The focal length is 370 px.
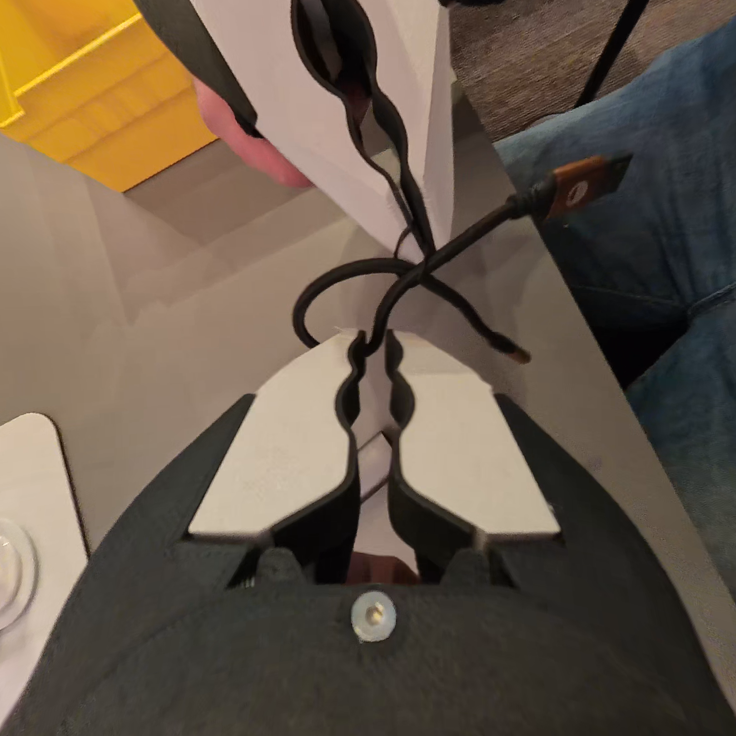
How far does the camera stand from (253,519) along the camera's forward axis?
6.6cm

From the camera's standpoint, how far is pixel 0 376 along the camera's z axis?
0.339 m

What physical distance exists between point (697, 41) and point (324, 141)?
0.422m

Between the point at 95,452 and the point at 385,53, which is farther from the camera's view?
the point at 95,452

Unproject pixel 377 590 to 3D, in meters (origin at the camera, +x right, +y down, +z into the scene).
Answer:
(0.002, 0.031, 0.052)

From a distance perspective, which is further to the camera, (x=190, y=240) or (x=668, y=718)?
(x=190, y=240)

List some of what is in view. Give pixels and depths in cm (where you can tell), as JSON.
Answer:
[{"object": "yellow bin", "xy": [59, 66], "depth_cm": 22.1}, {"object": "cable", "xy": [343, 272]}]

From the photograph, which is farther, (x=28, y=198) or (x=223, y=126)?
(x=28, y=198)

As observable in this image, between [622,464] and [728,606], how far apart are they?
0.294 ft

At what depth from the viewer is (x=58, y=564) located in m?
0.299

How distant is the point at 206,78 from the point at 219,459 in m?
0.105

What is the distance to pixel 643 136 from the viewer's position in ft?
0.952

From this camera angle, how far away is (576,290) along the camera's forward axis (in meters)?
0.345

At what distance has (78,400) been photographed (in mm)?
317

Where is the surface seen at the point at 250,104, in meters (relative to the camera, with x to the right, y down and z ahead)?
(-0.033, -0.075, 0.103)

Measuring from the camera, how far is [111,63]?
0.230 m

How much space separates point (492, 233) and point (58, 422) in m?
0.384

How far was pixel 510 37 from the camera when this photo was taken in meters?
1.001
